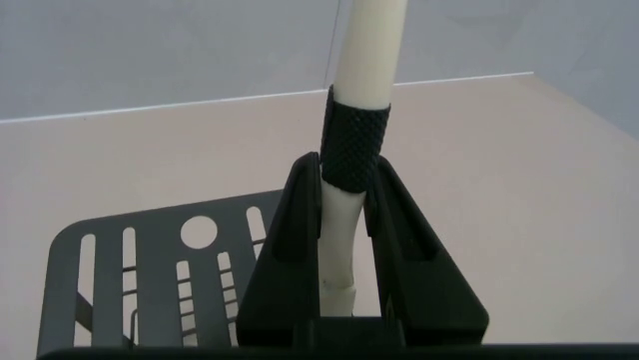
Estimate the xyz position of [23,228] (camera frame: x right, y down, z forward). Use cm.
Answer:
(-30.2, 4.0, 33.3)

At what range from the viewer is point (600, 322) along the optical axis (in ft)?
1.142

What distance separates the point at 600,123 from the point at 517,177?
358 millimetres

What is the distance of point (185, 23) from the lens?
0.422m

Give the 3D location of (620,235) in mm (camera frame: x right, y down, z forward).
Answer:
(432, 65, 449)

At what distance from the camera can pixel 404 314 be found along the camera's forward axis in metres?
0.065

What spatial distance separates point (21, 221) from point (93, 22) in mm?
241

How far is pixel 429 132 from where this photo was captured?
0.550m

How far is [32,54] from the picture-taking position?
38.2 cm

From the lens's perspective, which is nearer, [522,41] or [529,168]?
[529,168]

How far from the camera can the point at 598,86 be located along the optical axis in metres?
0.932

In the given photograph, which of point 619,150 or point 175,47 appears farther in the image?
point 619,150

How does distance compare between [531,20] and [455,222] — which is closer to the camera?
[455,222]

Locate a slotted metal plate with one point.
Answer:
(130, 270)

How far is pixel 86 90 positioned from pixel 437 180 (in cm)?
50.2

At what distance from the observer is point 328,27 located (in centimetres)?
50.5

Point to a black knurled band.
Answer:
[354, 145]

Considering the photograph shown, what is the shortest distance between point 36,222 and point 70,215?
30mm

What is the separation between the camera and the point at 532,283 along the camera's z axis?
1.212ft
